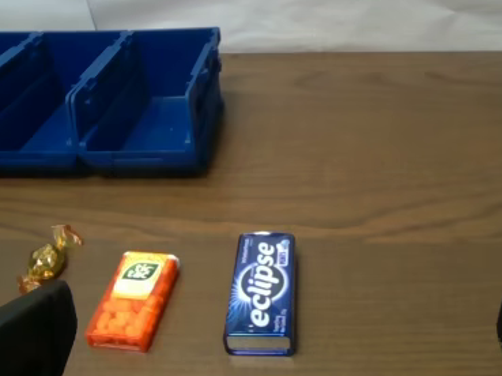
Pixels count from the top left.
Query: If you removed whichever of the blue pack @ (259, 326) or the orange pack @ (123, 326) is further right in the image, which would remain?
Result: the orange pack
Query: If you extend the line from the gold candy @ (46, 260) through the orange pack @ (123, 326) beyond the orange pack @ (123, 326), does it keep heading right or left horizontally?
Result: right
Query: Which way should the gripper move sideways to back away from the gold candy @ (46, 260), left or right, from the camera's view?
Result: right
